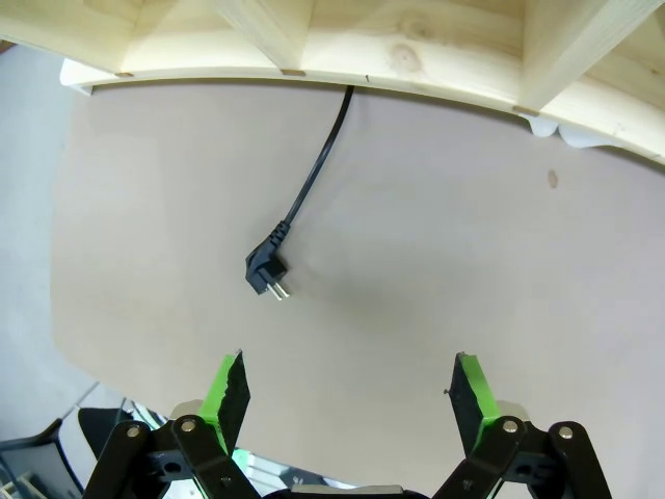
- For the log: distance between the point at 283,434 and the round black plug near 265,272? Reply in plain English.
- 187 mm
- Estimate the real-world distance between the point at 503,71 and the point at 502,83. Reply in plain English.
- approx 11 mm
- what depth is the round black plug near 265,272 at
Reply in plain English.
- The round black plug near 265,272 sits about 331 mm away.
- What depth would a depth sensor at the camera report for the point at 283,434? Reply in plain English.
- 380 mm, roughly.
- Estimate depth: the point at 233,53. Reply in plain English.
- Depth: 276 mm.
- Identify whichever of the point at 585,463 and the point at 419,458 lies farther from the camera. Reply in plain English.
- The point at 419,458 is further.
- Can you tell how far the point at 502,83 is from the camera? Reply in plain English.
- Approximately 236 mm.
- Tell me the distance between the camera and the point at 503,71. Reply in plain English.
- Approximately 235 mm.
